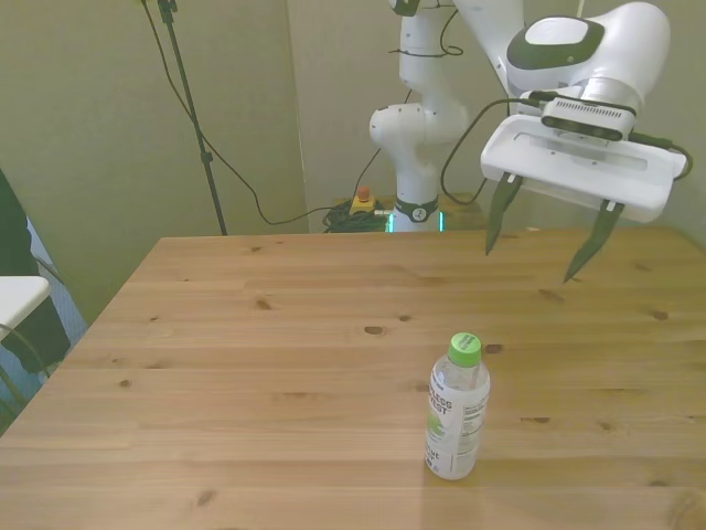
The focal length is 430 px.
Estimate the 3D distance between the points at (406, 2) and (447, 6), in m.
0.08
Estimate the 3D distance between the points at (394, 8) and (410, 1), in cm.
4.1
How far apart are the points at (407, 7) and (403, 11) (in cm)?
1.5
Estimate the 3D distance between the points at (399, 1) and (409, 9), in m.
0.03
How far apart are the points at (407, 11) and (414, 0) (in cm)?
2.9
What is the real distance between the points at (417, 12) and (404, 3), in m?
0.04
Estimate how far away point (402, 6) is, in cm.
81.2
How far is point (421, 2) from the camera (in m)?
0.81
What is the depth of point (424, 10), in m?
0.83
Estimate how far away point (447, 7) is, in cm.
82.4
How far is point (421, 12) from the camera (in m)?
0.83
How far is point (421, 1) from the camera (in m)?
0.81
